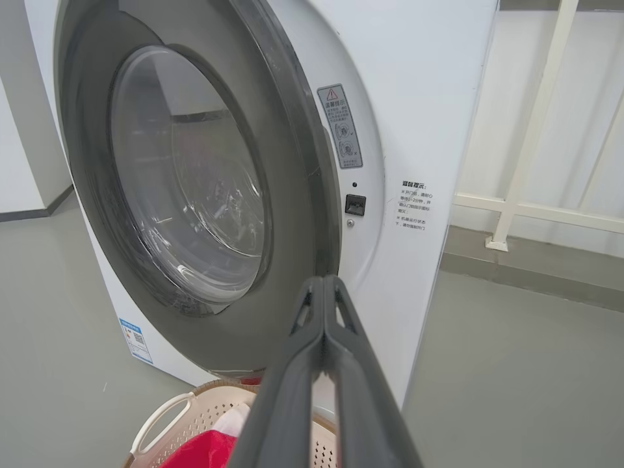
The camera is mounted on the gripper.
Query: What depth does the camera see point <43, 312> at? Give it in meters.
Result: 0.859 meters
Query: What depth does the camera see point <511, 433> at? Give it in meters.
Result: 0.587 meters
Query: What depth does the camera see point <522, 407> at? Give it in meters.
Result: 0.638 meters
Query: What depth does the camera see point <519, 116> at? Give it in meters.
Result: 0.973 meters
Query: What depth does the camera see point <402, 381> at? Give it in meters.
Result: 0.395 meters
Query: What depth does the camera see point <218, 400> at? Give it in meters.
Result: 0.509 meters
